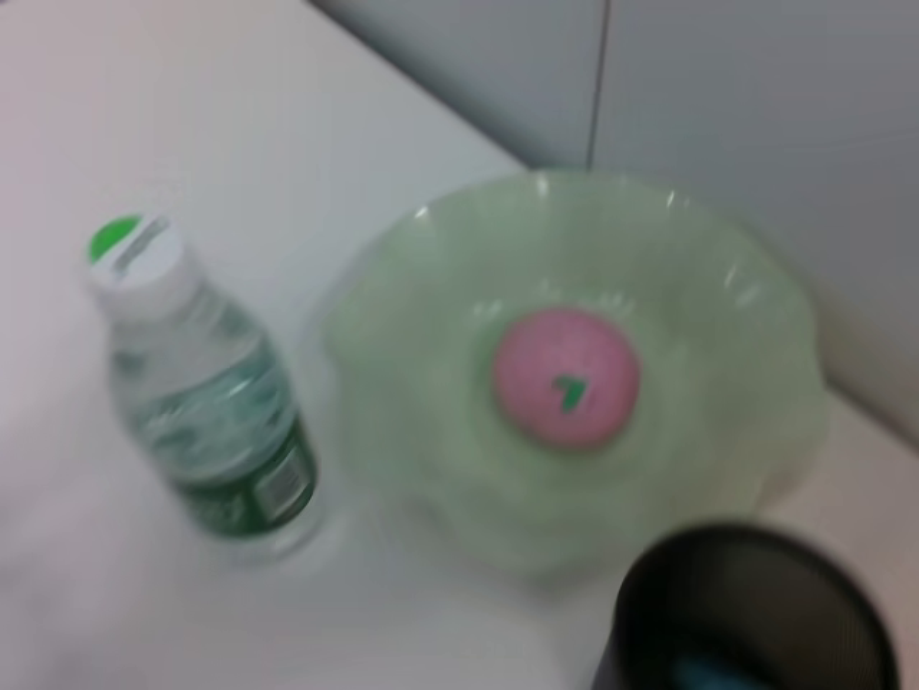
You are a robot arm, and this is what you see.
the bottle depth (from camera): 29.1 centimeters
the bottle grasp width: 5.6 centimeters
